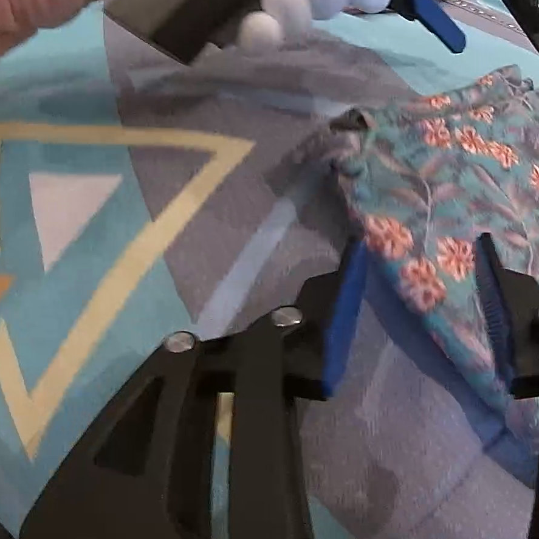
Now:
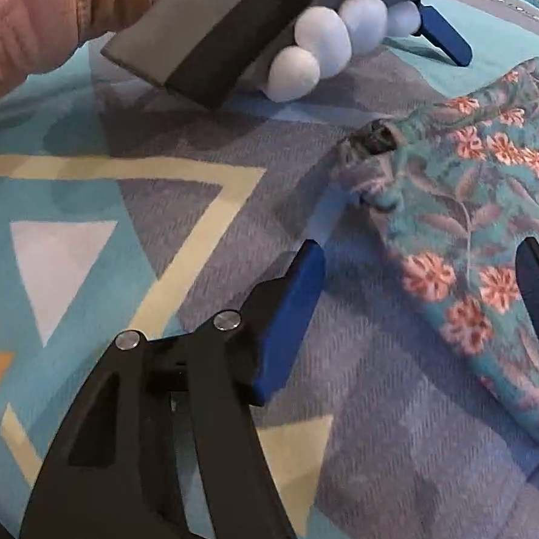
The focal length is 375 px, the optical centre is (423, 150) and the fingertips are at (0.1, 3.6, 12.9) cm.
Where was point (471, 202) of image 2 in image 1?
[433, 181]
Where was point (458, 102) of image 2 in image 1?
[431, 98]
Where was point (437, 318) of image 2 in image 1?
[392, 273]
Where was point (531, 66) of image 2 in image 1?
[508, 72]
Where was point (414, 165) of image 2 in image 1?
[382, 145]
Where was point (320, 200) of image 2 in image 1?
[301, 169]
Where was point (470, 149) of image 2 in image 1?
[437, 137]
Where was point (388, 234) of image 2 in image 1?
[353, 197]
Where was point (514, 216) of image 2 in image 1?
[475, 198]
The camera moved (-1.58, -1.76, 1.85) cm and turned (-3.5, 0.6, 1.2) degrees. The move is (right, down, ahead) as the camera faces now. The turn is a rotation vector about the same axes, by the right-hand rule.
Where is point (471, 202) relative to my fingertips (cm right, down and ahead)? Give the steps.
In image 1: (433, 181)
Lens distortion: small
Without the rotation = (433, 181) rotated by (3.5, -0.6, -1.2) degrees = (429, 158)
Parallax in y = 158 - 202 = -44 px
Pixels from centre = 158 - 150 = 8 px
Depth = (focal length · move down - pixels from centre · move ahead) / parallax = (375 · (-1.76) - 8 · 1.85) / (-44) = (-660 - 14.8) / (-44) = -674.8 / (-44) = 15.3 cm
Right of the camera = (x - centre x) · depth / focal length = (471 - 423) · 15.3 / 375 = 2.0 cm
Down from the camera = (y - centre y) · depth / focal length = (202 - 150) · 15.3 / 375 = 2.1 cm
Offset = (right, down, depth) - fingertips = (2.0, 2.1, 15.3) - (0.1, 3.6, 12.9) = (1.9, -1.5, 2.4) cm
Between the fingers? no
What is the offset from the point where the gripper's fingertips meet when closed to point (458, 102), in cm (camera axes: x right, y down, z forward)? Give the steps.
In image 1: (431, 98)
Lens distortion: small
Without the rotation = (431, 98) rotated by (3.5, -0.6, -1.2) degrees = (426, 74)
Parallax in x = 426 - 458 = -32 px
Pixels from centre = 426 - 423 = 3 px
Depth = (focal length · move right - pixels from centre · move ahead) / parallax = (375 · (-1.58) - 3 · 1.85) / (-32) = (-592.5 - 5.55) / (-32) = -598.05 / (-32) = 18.7 cm
Right of the camera = (x - centre x) · depth / focal length = (458 - 423) · 18.7 / 375 = 1.7 cm
Down from the camera = (y - centre y) · depth / focal length = (102 - 150) · 18.7 / 375 = -2.4 cm
Offset = (right, down, depth) - fingertips = (1.7, -2.4, 18.7) - (0.1, 3.6, 12.9) = (1.6, -6.0, 5.8) cm
Between the fingers? no
